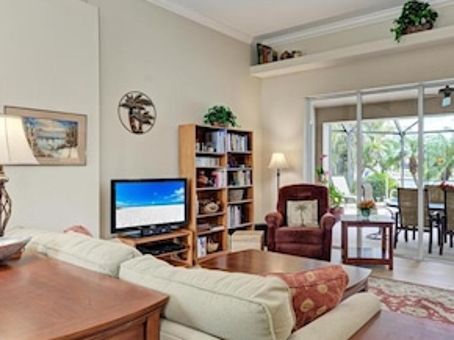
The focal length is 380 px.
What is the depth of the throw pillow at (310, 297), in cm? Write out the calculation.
Endpoints: (290, 299), (348, 275)
Physical size ≈ 24.4 cm
Size in the image = sqrt((348 - 290)^2 + (299 - 275)^2) = 63 px
Distance from the camera = focal length * physical size / size in the image = 380 * 24.4 / 63 = 147.2 cm
